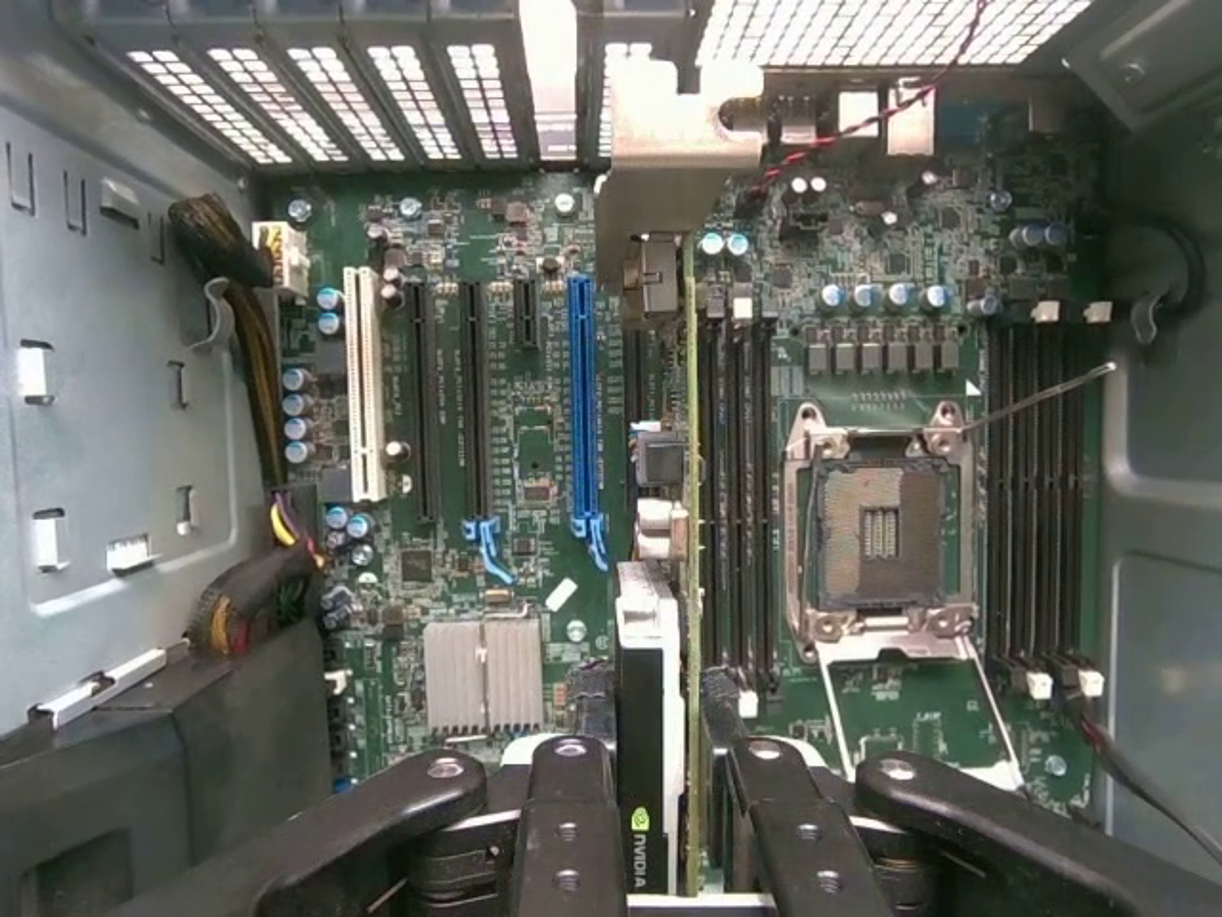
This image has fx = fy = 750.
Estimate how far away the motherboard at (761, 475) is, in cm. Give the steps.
Real size ≈ 30.8 cm
Edge pixels: (320, 502), (1097, 455)
Size in the image = √((1097 − 320)² + (502 − 455)²) = 778 px
Distance from the camera = focal length × real size ÷ size in the image = 750 × 30.8 ÷ 778 = 29.7 cm
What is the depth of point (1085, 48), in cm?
23.6
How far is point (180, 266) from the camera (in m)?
0.232
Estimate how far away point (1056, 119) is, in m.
0.269
